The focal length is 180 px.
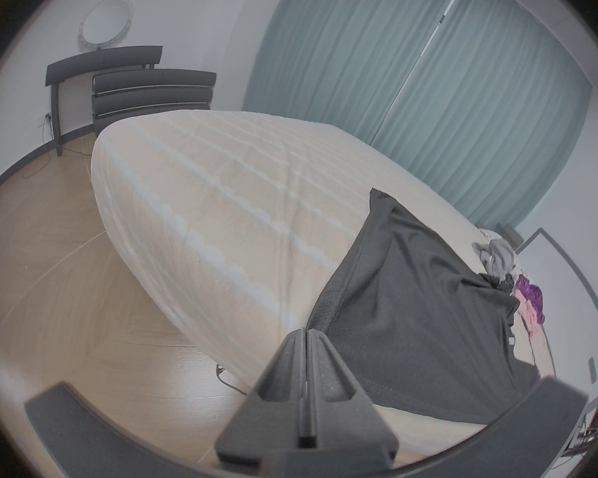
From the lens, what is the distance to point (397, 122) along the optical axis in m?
1.233

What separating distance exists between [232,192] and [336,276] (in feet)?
0.536

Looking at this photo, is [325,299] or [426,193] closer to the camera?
[325,299]

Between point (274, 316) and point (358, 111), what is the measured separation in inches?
71.68

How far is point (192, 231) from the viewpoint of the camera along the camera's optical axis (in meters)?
0.163

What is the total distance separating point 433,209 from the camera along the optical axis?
0.591m

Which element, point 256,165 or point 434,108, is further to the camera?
point 434,108

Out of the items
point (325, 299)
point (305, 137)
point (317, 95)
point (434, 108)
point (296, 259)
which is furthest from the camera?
point (317, 95)

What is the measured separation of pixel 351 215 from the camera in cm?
28.2

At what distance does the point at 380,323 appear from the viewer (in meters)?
0.138

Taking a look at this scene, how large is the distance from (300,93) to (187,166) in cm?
190.5

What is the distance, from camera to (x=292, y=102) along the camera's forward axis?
159.1 cm

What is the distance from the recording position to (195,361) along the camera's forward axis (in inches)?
14.57

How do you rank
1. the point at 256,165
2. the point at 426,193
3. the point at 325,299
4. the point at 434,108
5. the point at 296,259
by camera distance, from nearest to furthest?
the point at 325,299 → the point at 296,259 → the point at 256,165 → the point at 426,193 → the point at 434,108

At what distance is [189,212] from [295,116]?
1.963 m

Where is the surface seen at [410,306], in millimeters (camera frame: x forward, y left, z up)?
(166, -124, -76)

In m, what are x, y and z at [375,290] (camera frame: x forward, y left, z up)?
(0.167, -0.079, -0.053)

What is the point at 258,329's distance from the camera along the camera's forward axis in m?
0.139

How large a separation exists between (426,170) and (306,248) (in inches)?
67.27

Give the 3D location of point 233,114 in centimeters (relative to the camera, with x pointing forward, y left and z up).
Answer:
(49.1, 21.7, 41.0)

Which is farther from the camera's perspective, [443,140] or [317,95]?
[317,95]

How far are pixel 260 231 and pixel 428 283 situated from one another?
0.247 metres

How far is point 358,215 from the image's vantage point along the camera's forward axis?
29.2 cm
